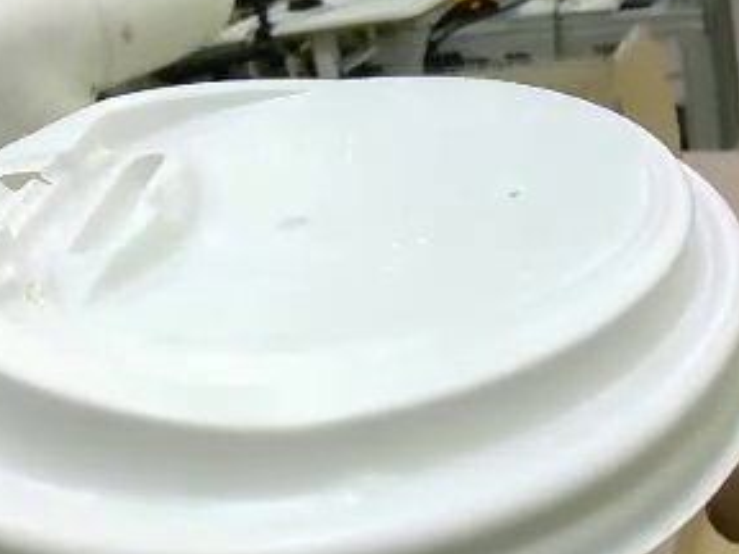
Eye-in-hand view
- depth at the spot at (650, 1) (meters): 1.9
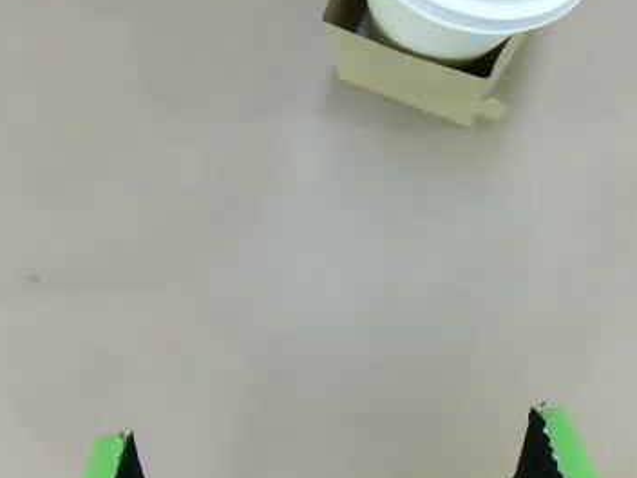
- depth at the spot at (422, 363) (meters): 0.4
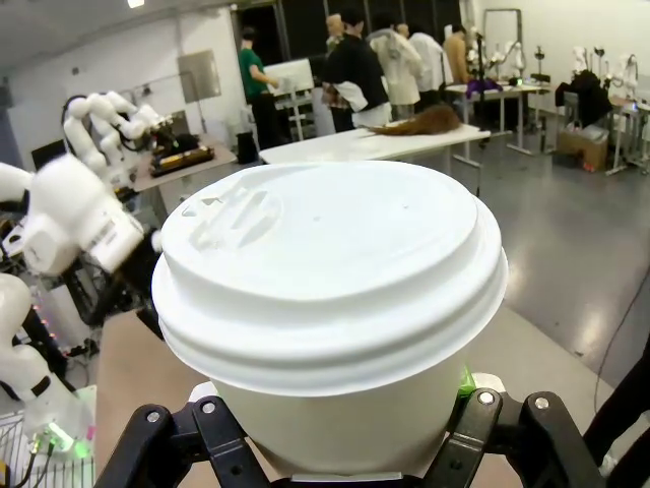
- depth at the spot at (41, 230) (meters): 0.4
